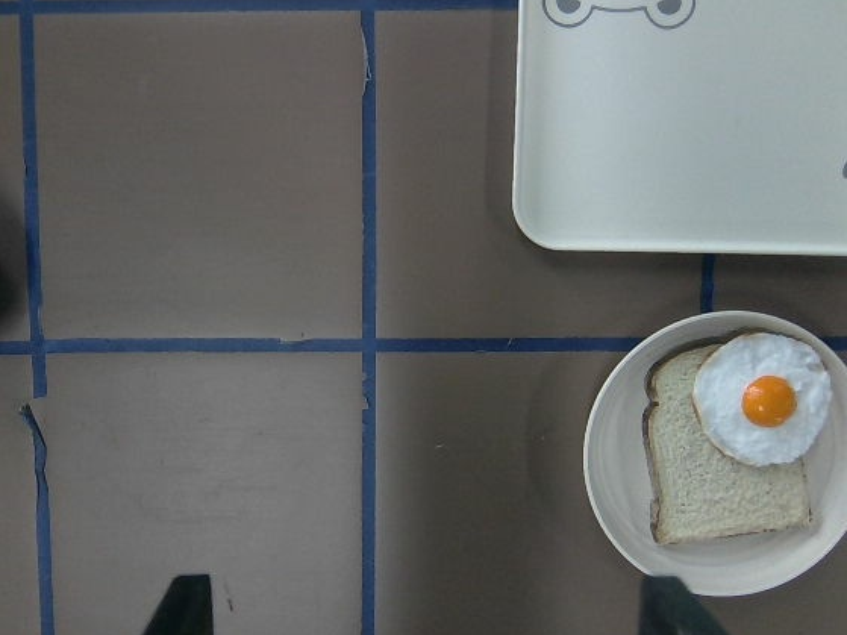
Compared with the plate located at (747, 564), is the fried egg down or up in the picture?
up
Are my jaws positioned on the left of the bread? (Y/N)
Y
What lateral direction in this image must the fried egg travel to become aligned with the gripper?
left
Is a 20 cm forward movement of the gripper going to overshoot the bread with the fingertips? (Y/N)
N
